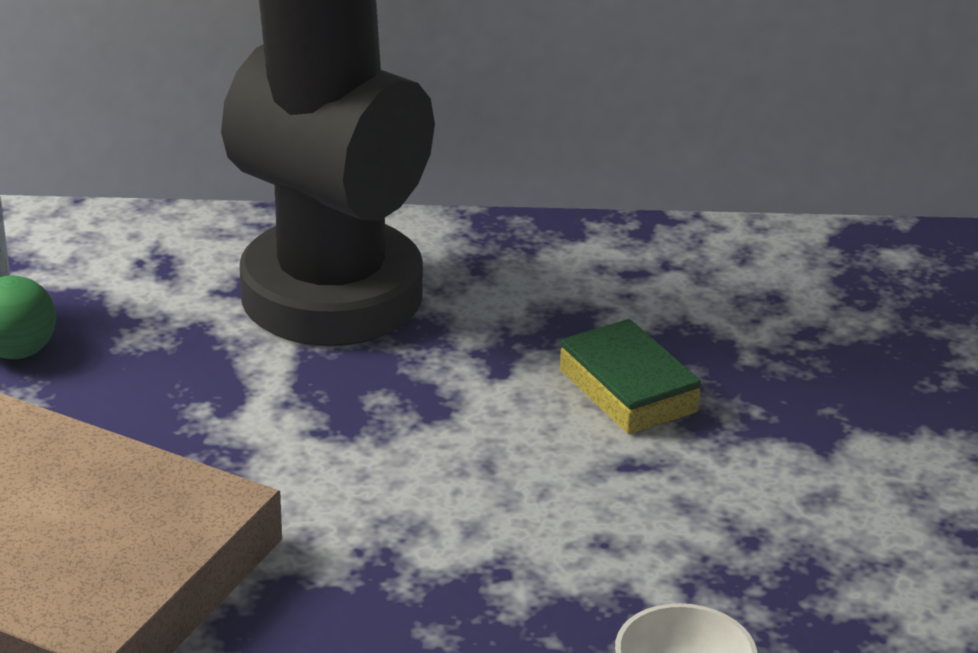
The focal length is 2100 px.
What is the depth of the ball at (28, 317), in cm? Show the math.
Real size ≈ 5.2 cm
Edge pixels: (28, 278), (28, 355)
Size in the image = 355 − 278 = 77 px
Depth = focal length × real size / size in the image = 2100 × 5.2 / 77 = 141.8 cm
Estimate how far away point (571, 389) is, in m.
1.420
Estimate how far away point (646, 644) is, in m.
1.193
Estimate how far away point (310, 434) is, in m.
1.370
